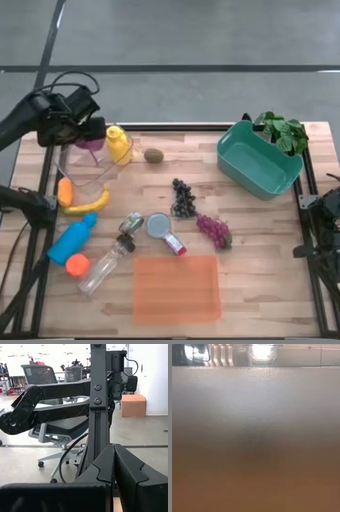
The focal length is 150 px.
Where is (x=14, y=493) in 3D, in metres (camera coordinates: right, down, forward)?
(-0.016, 0.015, 0.036)

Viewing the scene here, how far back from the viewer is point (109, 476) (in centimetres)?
6.2

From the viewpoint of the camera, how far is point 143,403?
3.030m

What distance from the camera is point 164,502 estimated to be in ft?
0.121

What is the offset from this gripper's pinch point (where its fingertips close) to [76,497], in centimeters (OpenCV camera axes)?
(-2.6, -0.3, -7.2)

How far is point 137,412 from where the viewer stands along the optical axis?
3095 mm

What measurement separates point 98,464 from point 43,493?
0.042 metres

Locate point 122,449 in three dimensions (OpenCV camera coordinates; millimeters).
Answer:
(24, 13, 91)

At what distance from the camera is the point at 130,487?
0.216ft

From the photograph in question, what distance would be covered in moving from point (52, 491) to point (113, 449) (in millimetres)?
63

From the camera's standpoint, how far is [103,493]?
34mm

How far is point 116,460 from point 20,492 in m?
0.062

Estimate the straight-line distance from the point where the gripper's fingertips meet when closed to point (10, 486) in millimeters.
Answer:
82

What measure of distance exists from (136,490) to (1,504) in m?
0.046

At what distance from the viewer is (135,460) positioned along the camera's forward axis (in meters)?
0.075

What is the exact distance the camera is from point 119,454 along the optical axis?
8.4cm

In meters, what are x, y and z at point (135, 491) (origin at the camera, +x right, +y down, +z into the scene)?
(0.021, 0.026, 0.059)

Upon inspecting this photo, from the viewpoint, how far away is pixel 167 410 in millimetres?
2973
